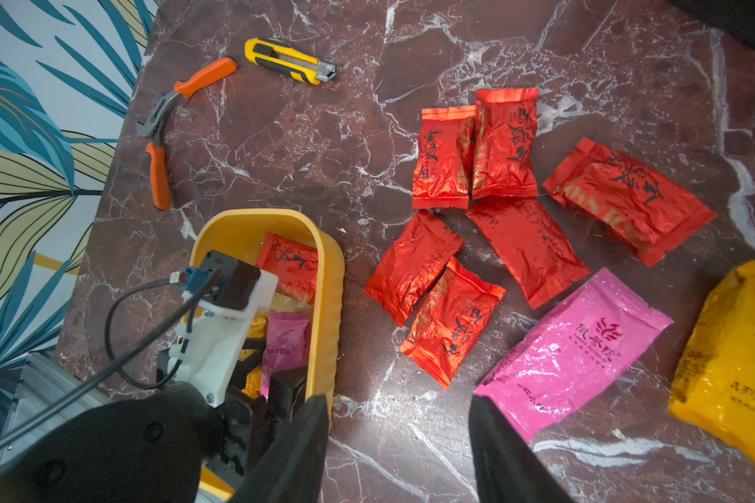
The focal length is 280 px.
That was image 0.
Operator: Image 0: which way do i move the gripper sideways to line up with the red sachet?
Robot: Right.
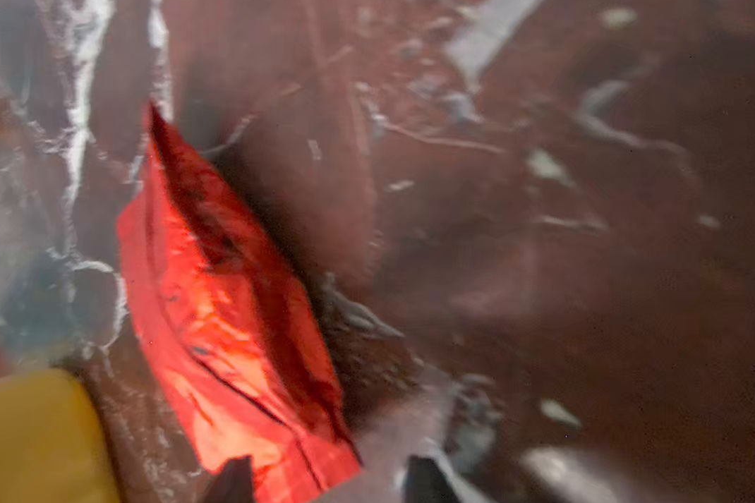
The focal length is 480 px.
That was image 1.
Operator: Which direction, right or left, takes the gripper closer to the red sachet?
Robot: Left.
